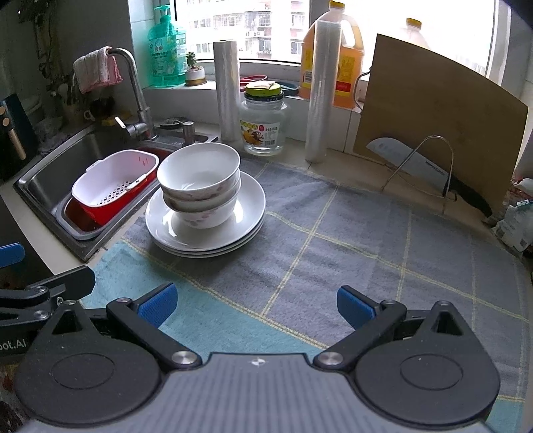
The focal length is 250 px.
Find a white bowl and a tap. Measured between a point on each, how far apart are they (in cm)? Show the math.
White bowl: pixel (200, 170), depth: about 35.0 cm
Tap: pixel (145, 130), depth: about 60.4 cm
Difference in the image plane: about 30.0 cm
Depth difference = 60.4 - 35.0 = 25.4 cm
Distance = sqrt(difference in the image plane^2 + depth difference^2) = sqrt(30.0^2 + 25.4^2) = 39.3 cm
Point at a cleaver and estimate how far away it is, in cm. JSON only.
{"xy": [391, 149], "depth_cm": 39.6}
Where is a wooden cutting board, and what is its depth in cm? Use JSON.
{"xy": [420, 94], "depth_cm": 33.0}
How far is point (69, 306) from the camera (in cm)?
7.1
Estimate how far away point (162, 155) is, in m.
0.57
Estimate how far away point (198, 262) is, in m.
0.34
